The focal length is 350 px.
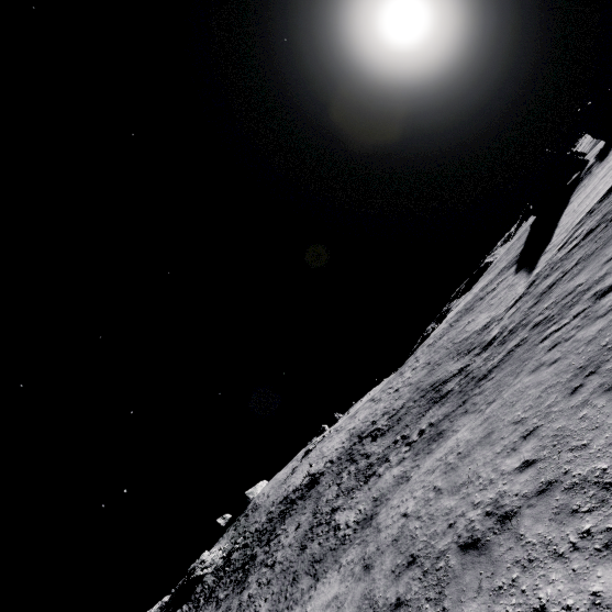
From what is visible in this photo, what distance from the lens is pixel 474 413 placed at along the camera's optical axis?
42.0 feet

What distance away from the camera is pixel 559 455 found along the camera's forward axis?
641 cm

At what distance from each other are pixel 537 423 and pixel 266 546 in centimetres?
3083

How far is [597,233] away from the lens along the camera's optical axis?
50.0ft

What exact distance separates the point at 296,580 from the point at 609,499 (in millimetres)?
18040

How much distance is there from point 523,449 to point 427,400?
15.3 meters

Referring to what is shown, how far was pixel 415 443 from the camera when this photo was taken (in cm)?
1759

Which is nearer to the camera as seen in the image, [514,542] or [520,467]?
[514,542]

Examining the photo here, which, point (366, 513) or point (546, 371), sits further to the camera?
point (366, 513)

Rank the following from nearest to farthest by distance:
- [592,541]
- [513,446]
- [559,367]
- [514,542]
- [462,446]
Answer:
[592,541]
[514,542]
[513,446]
[559,367]
[462,446]

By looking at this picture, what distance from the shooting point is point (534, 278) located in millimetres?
21252

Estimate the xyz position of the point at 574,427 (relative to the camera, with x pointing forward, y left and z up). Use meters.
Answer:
(6.66, -5.01, -2.30)

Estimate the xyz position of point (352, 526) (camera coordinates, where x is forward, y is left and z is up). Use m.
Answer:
(16.70, -2.24, -10.75)

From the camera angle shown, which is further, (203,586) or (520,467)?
(203,586)

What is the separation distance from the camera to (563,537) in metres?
4.91

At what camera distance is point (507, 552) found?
5684 millimetres

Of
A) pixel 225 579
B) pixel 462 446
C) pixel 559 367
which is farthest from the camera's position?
pixel 225 579

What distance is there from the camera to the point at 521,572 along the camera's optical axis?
16.7 feet

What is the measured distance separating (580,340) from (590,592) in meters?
6.91

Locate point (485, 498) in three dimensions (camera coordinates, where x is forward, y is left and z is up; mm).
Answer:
(7563, -3864, -4177)

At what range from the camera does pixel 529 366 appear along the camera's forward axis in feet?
36.6

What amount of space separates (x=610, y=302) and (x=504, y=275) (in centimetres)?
2742

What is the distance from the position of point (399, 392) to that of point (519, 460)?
25.1 metres
